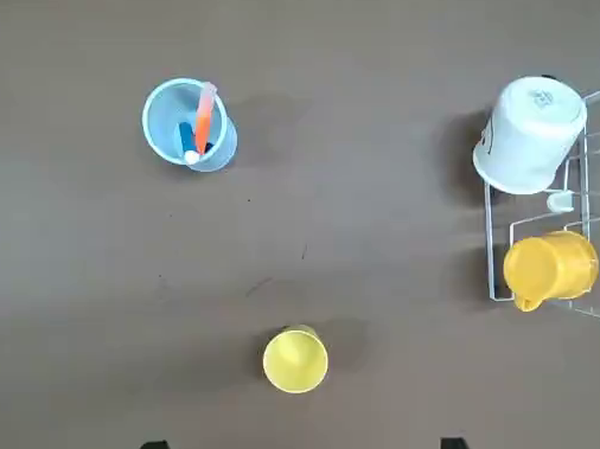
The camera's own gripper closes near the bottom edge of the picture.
If we only count the gripper's forward direction, how far is the yellow cup at (295, 359) from the fingertips?
1. 28.4 cm 2. 65.7 cm 3. 43.2 cm 4. 99.9 cm

3. 43.2 cm

I need to line up with the yellow cup at (295, 359). How far sideways?
1. 4.3 cm to the left 2. 4.3 cm to the right

1. 4.3 cm to the left

